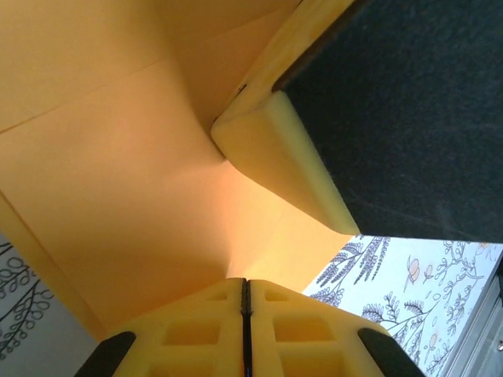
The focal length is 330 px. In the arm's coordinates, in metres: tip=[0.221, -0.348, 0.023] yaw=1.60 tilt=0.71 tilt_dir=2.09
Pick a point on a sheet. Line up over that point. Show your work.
Sheet: pixel (110, 174)
Where the gripper would land: (229, 284)
Offset right in the image ≈ -0.033 m
Offset up in the image ≈ 0.037 m
Image right, in the arm's axes = (cos(yaw), sin(yaw)) = (cos(1.60), sin(1.60)) = (-0.029, 1.000)
Image up, in the arm's axes = (-sin(yaw), cos(yaw)) = (-1.000, -0.029)
Move = offset right × image right + offset up × image up = -0.033 × (-0.029, 1.000) + 0.037 × (-1.000, -0.029) = (-0.036, -0.034) m
New position = tip + move = (0.221, -0.348) + (-0.036, -0.034) = (0.185, -0.382) m
Length of the move = √((-0.036)² + (-0.034)²) = 0.050 m
Already lined up (within 0.02 m)? 0.050 ≥ 0.02, so no
